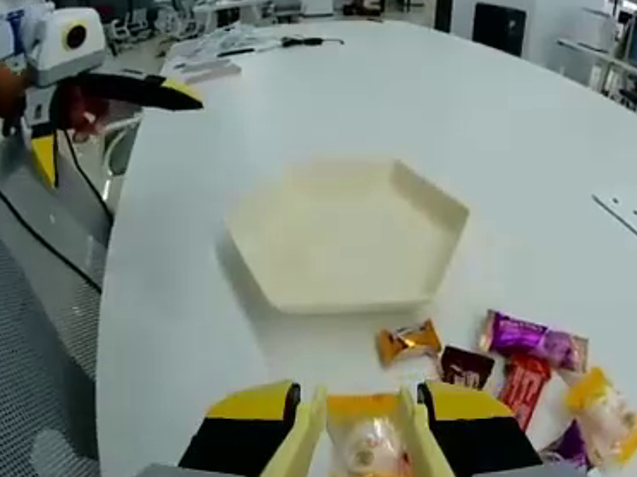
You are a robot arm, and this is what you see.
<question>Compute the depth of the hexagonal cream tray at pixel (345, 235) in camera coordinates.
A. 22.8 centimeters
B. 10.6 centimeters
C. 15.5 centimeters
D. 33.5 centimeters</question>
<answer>D. 33.5 centimeters</answer>
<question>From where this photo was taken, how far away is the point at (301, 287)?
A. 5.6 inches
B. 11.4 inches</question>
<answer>B. 11.4 inches</answer>
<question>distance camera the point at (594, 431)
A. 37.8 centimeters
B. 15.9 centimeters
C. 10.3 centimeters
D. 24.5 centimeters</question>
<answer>B. 15.9 centimeters</answer>
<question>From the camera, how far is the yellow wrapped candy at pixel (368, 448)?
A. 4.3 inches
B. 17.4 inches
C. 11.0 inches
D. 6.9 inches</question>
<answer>D. 6.9 inches</answer>
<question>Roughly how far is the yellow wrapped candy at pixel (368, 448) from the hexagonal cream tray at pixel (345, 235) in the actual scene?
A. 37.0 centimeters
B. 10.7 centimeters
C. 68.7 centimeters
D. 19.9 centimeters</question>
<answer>D. 19.9 centimeters</answer>
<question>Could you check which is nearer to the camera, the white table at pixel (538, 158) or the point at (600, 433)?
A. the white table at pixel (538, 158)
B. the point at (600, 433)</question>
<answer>B. the point at (600, 433)</answer>
